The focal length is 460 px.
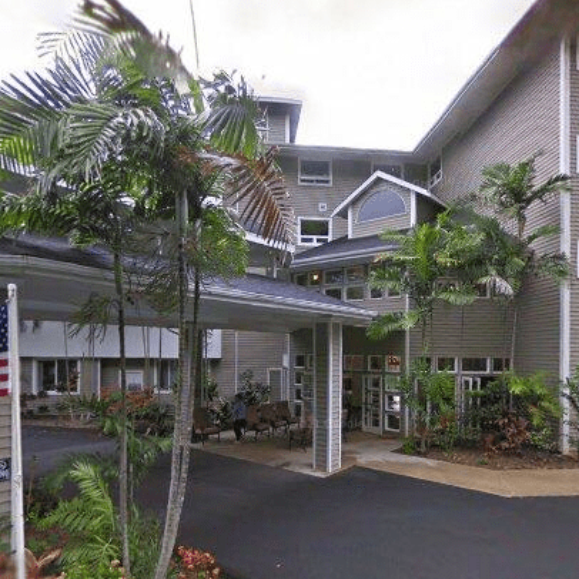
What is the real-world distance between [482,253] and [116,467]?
10030 mm

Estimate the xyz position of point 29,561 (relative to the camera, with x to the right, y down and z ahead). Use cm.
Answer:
(-223, 233, 375)

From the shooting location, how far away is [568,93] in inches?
478

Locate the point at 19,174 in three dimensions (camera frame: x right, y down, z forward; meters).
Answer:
(-2.47, -1.01, 4.49)

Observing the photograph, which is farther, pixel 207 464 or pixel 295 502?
pixel 207 464

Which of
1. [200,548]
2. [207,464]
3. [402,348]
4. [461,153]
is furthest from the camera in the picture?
[461,153]

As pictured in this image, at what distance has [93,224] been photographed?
4.24 metres

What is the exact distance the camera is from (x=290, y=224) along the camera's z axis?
467 cm

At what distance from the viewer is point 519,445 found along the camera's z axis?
34.2 feet

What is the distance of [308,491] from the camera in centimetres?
807

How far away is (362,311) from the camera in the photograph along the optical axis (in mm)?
9778

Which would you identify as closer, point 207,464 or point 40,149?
point 40,149

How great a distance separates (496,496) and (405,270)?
6.08 m

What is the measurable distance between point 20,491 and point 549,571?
5.46 meters

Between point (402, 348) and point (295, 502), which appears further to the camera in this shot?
point (402, 348)

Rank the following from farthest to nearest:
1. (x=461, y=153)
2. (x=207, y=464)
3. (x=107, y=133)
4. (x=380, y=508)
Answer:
(x=461, y=153) → (x=207, y=464) → (x=380, y=508) → (x=107, y=133)

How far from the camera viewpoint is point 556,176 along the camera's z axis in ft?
38.1

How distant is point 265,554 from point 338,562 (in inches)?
36.2

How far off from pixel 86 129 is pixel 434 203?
13.1 m

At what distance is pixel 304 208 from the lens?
20.4 metres

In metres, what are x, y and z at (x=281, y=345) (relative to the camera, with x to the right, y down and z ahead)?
(-0.31, 2.42, 19.00)

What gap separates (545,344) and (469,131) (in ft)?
29.3

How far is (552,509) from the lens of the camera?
22.7 ft
